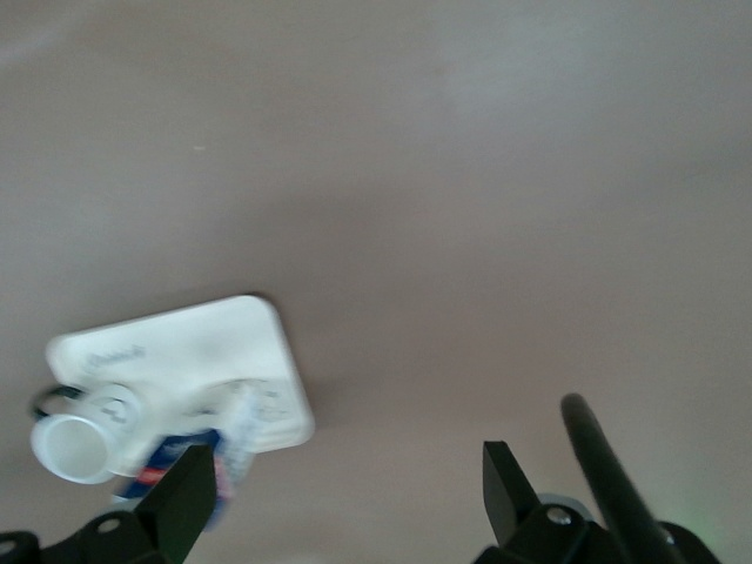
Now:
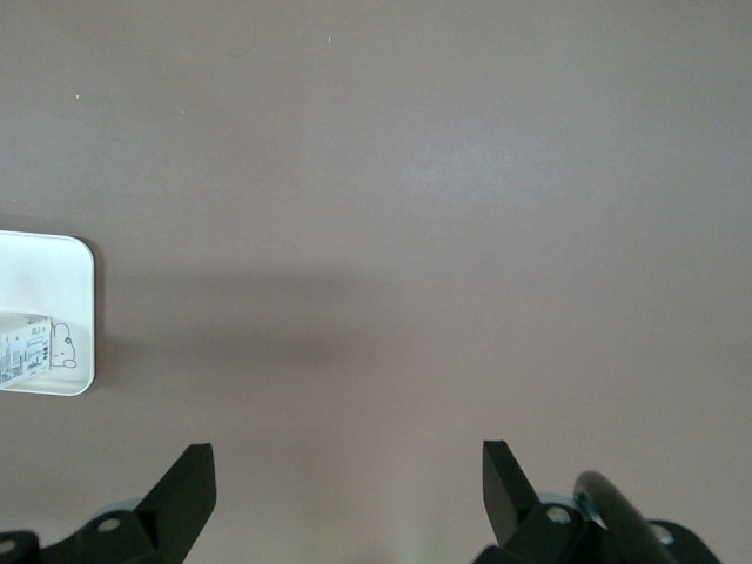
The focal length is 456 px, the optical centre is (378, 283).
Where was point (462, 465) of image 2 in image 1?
[712, 391]
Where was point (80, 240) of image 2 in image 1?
[252, 295]
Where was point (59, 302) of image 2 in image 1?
[254, 362]
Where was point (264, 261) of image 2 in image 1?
[449, 252]
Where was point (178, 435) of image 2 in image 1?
[408, 448]
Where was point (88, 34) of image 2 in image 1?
[186, 75]
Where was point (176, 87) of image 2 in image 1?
[298, 97]
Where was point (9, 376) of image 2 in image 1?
[240, 447]
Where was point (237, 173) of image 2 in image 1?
[393, 168]
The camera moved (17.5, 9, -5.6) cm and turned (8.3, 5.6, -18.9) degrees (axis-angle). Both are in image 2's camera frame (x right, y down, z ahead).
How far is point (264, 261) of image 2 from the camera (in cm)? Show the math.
Match in image 1: (449, 252)
Lens distortion: small
With the camera's turn undone = (449, 252) rotated by (-8.3, -5.6, 18.9) degrees = (400, 334)
Shift in x = 400 − 264 = 136 px
Pixels from centre = 400 − 378 = 22 px
Depth = (focal length × move right − pixels from centre × move ahead) ÷ shift = (456 × 17.5 − 22 × (-5.6)) ÷ 136 = (7980 − (-123.2)) ÷ 136 = 8103.2 ÷ 136 = 59.6 cm
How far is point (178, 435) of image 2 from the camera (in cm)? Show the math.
Match in image 1: (408, 448)
Lens distortion: small
With the camera's turn undone = (408, 448) rotated by (-8.3, -5.6, 18.9) degrees = (294, 521)
Shift in x = 294 − 178 = 116 px
Pixels from centre = 294 − 378 = -84 px
Depth = (focal length × move right − pixels from centre × move ahead) ÷ shift = (456 × 17.5 − (-84) × (-5.6)) ÷ 116 = (7980 − 470.4) ÷ 116 = 7509.6 ÷ 116 = 64.7 cm
